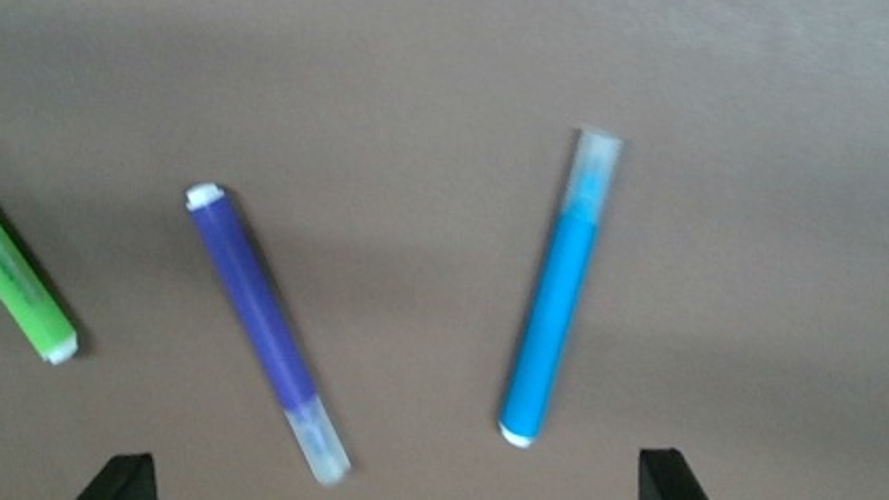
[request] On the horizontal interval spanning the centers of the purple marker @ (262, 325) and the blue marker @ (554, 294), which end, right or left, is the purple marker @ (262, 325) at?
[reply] Left.
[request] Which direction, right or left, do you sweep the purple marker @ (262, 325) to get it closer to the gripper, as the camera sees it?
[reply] Right.
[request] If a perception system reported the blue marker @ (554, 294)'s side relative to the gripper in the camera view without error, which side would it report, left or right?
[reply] Right.
